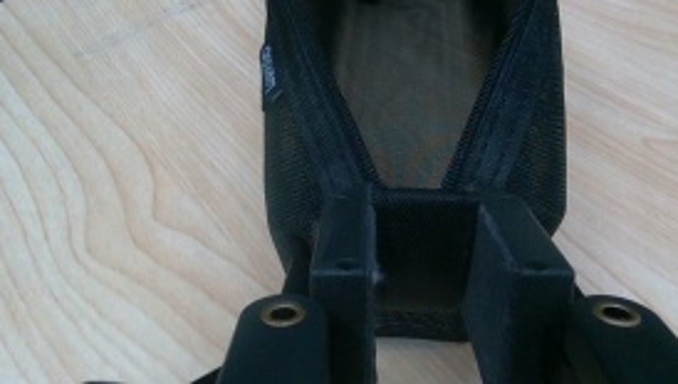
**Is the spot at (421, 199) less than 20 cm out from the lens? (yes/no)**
Yes

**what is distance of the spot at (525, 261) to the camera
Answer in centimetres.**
7.5 cm

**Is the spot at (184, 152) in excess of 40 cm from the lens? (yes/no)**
No

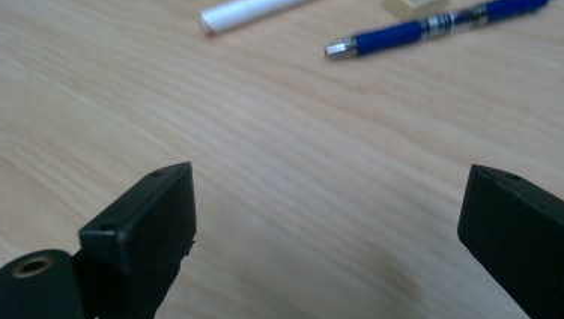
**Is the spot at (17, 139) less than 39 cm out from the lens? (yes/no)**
Yes

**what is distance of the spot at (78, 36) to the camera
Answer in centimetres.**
19.6 cm

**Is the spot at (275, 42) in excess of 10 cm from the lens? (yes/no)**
Yes

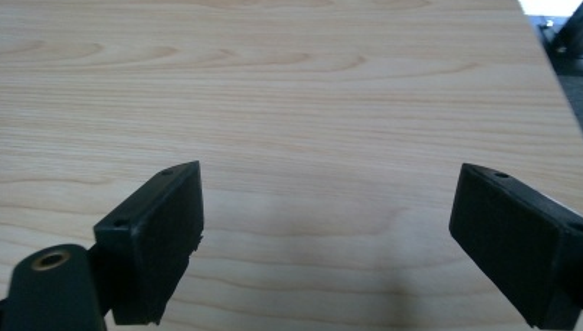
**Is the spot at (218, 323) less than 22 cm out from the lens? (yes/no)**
Yes

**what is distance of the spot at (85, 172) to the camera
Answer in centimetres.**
15.2 cm

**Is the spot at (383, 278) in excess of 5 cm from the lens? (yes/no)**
Yes

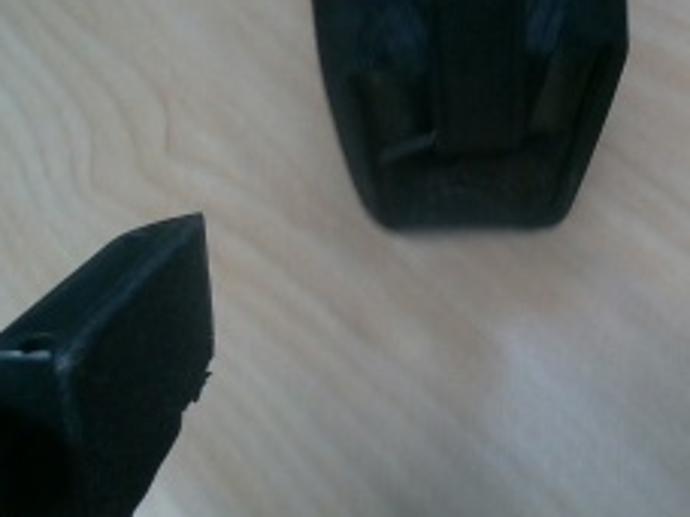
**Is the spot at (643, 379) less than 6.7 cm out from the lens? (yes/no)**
No

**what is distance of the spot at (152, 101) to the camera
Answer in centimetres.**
23.9 cm

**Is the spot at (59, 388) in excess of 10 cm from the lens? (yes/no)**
No

